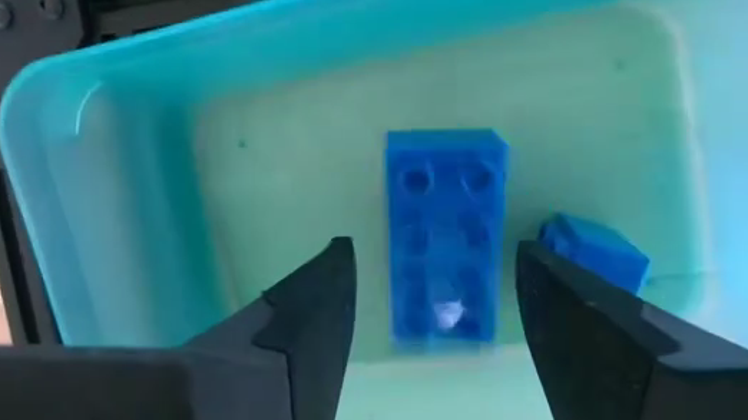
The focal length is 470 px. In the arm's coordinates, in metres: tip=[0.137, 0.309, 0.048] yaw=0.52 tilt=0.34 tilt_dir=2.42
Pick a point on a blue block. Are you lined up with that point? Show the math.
Blue block: at (443, 164)
Where the gripper would land: (437, 245)
Gap right in the picture ~ 0.001 m
Gap up in the picture ~ 0.024 m
Picture right, in the arm's axes = (cos(yaw), sin(yaw)) = (cos(0.52), sin(0.52)) = (0.868, 0.497)
Picture up, in the arm's axes = (-sin(yaw), cos(yaw)) = (-0.497, 0.868)
Move = gap right * picture right + gap up * picture up = 0.001 * (0.868, 0.497) + 0.024 * (-0.497, 0.868) = (-0.011, 0.021) m
Target = tip + move = (0.137, 0.309) + (-0.011, 0.021) = (0.126, 0.330) m
Length of the move = sqrt((-0.011)**2 + 0.021**2) = 0.024 m
Lined up (within 0.02 m)? 0.024 >= 0.02, so no
